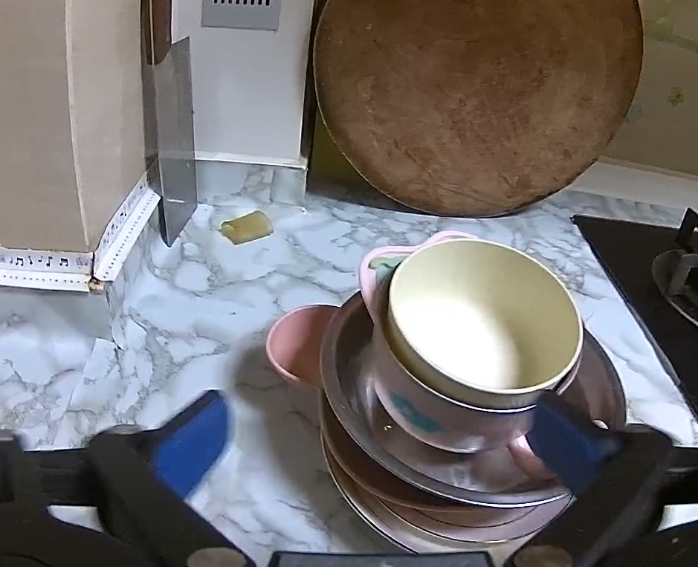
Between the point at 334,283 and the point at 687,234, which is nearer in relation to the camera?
the point at 334,283

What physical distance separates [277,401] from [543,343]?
0.640ft

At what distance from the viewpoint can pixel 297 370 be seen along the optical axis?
14.25 inches

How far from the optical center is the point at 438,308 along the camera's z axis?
0.340 meters

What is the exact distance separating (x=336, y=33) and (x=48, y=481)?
517 mm

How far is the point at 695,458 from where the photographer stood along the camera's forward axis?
0.082 m

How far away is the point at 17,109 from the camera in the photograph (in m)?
0.322

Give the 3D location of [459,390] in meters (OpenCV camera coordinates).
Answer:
(0.055, 0.054, 0.272)

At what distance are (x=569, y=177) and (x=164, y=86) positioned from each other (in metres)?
0.487

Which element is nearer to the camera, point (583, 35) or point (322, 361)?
point (322, 361)

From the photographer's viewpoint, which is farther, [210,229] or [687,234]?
[687,234]

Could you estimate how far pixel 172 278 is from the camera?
20.05 inches

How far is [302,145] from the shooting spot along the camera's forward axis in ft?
2.015

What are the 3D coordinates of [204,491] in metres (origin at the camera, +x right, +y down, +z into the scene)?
(-0.092, 0.132, 0.328)

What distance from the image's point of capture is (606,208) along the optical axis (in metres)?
0.762

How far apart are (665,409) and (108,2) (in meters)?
0.563

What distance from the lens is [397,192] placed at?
2.104ft

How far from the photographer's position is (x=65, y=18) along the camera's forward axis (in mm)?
291

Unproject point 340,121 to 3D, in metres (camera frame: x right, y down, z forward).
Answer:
(-0.010, -0.172, 0.575)

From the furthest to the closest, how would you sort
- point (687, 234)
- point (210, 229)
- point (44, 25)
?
1. point (687, 234)
2. point (210, 229)
3. point (44, 25)

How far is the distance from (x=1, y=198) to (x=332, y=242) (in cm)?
33.9

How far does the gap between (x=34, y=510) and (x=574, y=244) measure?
681 mm

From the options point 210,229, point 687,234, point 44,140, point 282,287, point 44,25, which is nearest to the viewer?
point 44,25
